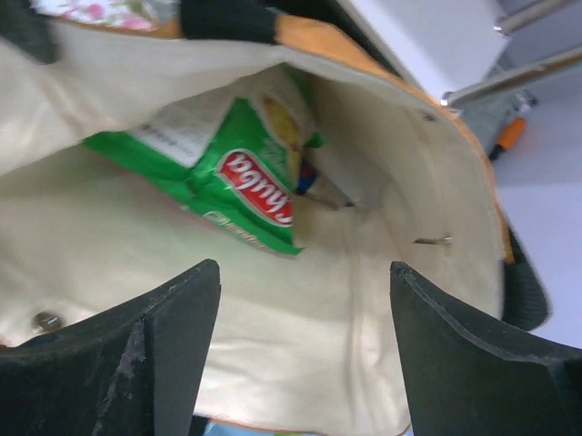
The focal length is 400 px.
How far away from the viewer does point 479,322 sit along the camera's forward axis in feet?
0.267

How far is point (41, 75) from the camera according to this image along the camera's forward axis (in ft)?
0.589

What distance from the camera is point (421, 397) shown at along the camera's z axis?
98 mm

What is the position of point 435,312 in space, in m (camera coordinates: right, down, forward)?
(0.033, 0.022, 0.088)

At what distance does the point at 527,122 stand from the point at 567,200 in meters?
0.218

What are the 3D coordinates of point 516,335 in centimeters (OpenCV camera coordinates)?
(4.3, 2.2, 7.2)

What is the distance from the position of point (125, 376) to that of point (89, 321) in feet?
0.057

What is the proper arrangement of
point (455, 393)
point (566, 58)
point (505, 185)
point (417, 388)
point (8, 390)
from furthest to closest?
point (505, 185)
point (566, 58)
point (417, 388)
point (455, 393)
point (8, 390)

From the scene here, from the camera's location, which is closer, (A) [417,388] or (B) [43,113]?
(A) [417,388]

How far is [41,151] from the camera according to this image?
20.3 centimetres

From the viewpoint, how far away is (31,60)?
175 mm

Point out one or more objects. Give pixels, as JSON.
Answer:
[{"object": "chip bag", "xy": [235, 182]}]

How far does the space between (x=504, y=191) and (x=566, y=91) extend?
0.207 metres

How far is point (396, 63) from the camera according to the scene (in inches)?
18.91

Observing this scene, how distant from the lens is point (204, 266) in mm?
132

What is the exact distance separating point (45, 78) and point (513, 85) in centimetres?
43.1

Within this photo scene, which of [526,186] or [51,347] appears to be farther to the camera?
[526,186]

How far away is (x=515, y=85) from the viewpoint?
0.411 meters
